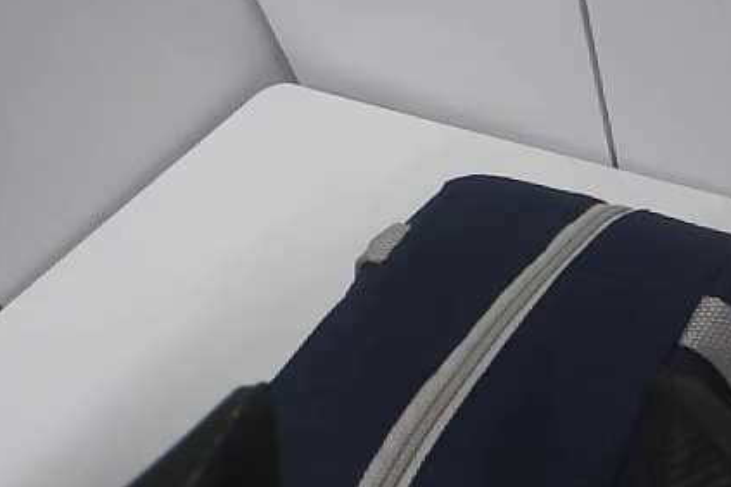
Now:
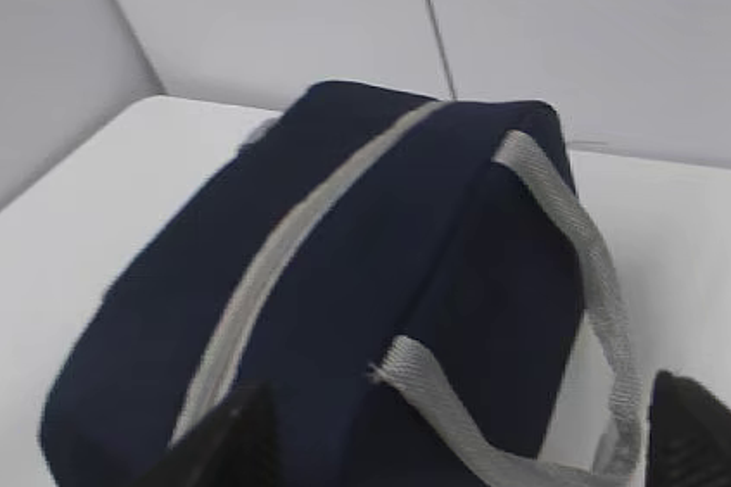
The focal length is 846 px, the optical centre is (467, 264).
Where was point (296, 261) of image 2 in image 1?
[421, 476]
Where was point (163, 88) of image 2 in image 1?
[293, 75]
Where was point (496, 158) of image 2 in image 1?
[687, 340]
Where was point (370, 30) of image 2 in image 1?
[518, 42]
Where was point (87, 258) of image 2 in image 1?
[206, 269]
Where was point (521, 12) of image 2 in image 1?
[700, 45]
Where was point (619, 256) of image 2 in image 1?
out of view
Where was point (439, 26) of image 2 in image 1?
[599, 48]
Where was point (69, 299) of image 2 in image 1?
[186, 316]
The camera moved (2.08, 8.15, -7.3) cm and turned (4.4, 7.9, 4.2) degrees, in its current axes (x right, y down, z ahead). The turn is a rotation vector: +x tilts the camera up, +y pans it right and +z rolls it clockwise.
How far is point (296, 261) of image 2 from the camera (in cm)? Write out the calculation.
In image 1: (421, 476)
Lens distortion: small
With the camera's turn undone = (421, 476) rotated by (-4.4, -7.9, -4.2) degrees = (319, 558)
Disparity in y = 558 − 261 = 297 px
Pixels from centre = 558 − 264 = 294 px
Depth = (focal length × move down − pixels from centre × move ahead) ÷ disparity = (846 × 8.15 − 294 × (-7.3)) ÷ 297 = (6894.9 − (-2146.2)) ÷ 297 = 9041.1 ÷ 297 = 30.4 cm
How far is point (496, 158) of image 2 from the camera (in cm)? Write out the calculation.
In image 1: (687, 340)
Lens distortion: small
With the camera's turn undone = (687, 340) rotated by (-4.4, -7.9, -4.2) degrees = (575, 391)
Disparity in y = 391 − 158 = 233 px
Pixels from centre = 391 − 264 = 127 px
Depth = (focal length × move down − pixels from centre × move ahead) ÷ disparity = (846 × 8.15 − 127 × (-7.3)) ÷ 233 = (6894.9 − (-927.1)) ÷ 233 = 7822 ÷ 233 = 33.6 cm
